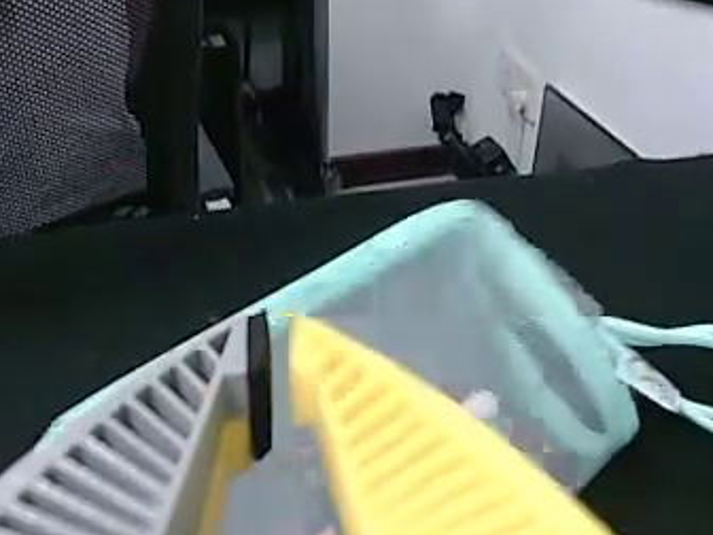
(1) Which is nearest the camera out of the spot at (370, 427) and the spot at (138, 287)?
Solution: The spot at (370, 427) is closer.
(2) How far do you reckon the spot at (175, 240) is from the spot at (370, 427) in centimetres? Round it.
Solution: I'd say 43 centimeters.
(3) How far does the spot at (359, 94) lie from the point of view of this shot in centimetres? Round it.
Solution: The spot at (359, 94) sits about 196 centimeters away.
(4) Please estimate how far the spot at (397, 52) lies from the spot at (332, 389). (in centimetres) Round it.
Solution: About 187 centimeters.
